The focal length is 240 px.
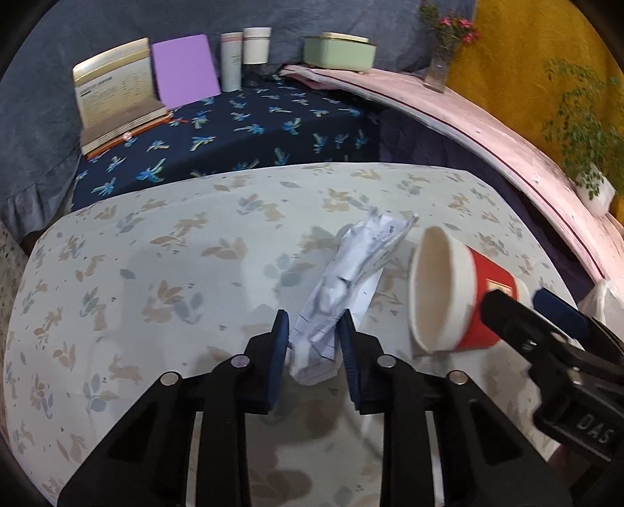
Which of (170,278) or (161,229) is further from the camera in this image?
(161,229)

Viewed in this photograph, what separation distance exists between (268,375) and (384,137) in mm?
677

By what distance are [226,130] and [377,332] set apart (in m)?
0.394

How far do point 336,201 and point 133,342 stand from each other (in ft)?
0.638

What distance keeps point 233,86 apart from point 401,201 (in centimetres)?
61.6

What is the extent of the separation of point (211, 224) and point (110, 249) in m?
0.102

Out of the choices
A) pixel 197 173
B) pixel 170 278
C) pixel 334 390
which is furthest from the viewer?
pixel 197 173

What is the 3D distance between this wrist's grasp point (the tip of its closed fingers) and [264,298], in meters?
0.034

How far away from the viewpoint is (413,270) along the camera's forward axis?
0.162m

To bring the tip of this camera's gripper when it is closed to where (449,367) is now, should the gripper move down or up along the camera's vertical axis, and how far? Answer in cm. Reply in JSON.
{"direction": "down", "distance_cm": 3.8}

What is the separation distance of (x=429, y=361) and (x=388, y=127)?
24.37 inches

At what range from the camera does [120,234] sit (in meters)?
0.166

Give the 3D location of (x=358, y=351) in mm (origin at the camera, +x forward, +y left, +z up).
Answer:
(85, -17, -37)

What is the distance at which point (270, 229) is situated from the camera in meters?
0.182

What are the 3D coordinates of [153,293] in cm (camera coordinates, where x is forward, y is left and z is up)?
(13.7, 11.0, -2.8)

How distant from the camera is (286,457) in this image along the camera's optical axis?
8.7 cm

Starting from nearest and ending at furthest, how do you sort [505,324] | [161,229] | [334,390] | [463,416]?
[463,416], [505,324], [334,390], [161,229]

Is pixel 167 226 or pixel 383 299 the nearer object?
pixel 383 299

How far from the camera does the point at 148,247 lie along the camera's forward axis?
0.160 m

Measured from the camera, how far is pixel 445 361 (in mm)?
125

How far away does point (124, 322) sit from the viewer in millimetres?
120

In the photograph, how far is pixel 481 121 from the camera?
502 mm

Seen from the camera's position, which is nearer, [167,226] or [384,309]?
[384,309]

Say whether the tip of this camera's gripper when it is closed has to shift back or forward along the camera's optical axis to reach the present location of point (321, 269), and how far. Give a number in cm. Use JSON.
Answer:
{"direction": "forward", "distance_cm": 3.2}

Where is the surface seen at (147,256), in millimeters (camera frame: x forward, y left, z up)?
(154, 129, -3)

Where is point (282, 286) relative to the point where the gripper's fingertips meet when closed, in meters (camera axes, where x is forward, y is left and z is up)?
(0.021, 0.019, 0.014)

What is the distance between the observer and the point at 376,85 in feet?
1.457
